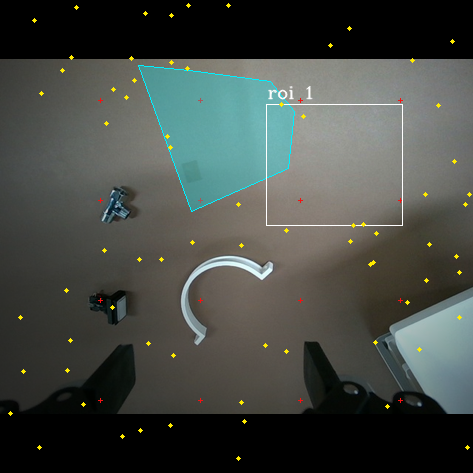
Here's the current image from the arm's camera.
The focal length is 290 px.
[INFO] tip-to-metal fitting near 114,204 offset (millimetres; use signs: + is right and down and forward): (-181, -92, +283)
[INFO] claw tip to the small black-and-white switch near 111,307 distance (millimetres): 373
